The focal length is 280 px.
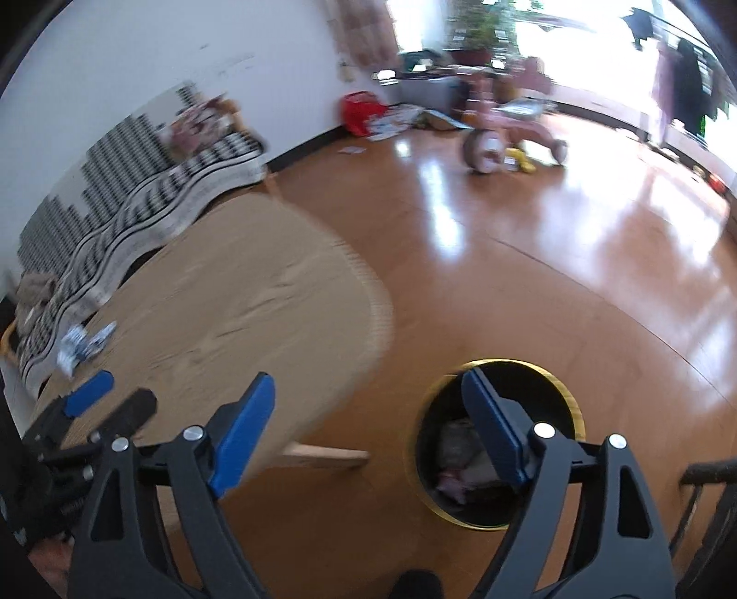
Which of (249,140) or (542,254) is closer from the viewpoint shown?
(542,254)

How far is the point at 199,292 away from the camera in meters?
0.335

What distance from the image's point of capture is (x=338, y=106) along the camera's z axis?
1.769 meters

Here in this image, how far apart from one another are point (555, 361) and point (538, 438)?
0.671 metres

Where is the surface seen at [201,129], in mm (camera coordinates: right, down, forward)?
(-706, -724, 867)

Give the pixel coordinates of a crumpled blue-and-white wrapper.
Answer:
(81,348)

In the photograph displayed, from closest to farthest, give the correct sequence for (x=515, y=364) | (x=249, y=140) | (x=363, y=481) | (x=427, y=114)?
(x=515, y=364)
(x=363, y=481)
(x=249, y=140)
(x=427, y=114)

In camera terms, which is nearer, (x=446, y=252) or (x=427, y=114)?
(x=446, y=252)

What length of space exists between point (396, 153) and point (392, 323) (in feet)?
3.916

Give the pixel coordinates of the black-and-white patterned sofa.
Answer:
(138, 184)

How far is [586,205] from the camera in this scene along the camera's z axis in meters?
0.899

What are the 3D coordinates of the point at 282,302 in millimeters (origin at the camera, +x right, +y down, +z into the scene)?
(-89, 1, 282)

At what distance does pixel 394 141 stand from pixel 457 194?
0.845m

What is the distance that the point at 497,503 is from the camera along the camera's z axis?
1.226 ft

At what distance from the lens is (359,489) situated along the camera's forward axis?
51.6 centimetres

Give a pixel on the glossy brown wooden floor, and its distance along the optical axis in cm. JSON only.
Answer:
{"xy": [530, 277], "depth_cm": 75.5}

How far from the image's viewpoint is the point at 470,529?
24.2cm

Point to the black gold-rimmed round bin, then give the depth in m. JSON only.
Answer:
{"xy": [462, 447], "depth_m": 0.453}

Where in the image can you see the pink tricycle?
(507, 134)

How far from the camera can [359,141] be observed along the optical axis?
1799mm

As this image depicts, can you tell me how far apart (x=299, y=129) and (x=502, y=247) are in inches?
64.59

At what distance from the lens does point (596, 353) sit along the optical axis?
553 millimetres
